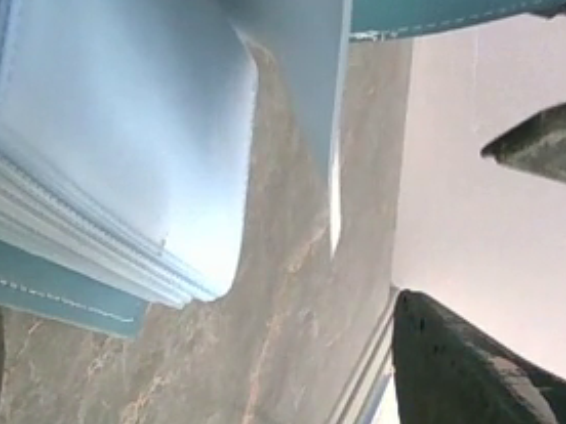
What's the depth of the spot at pixel 195,234 in this frame in centimeters? Number only.
16.7

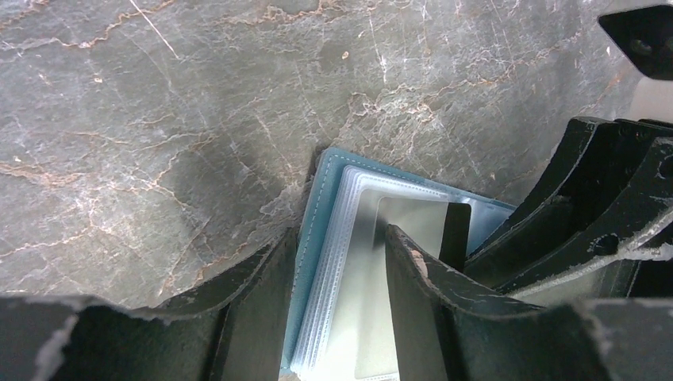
What's the depth of the spot at pixel 528,216 in this frame in centimeters? Number only.
16.6

